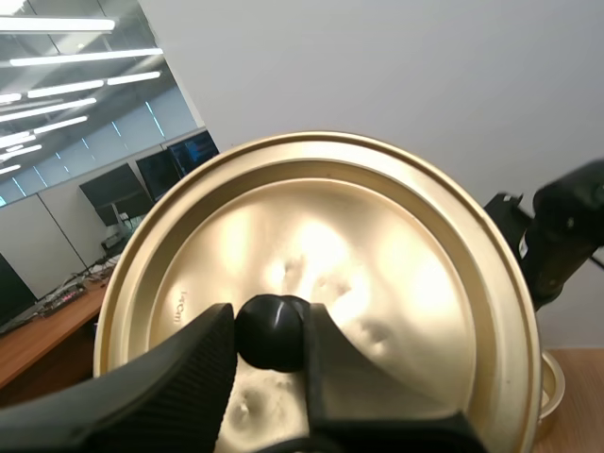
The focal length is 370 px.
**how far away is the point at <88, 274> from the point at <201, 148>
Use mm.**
About 1684 mm.

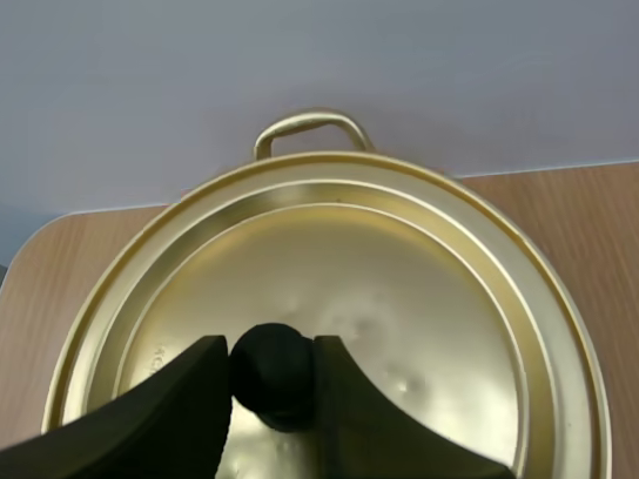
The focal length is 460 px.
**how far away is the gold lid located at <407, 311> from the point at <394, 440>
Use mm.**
About 103 mm.

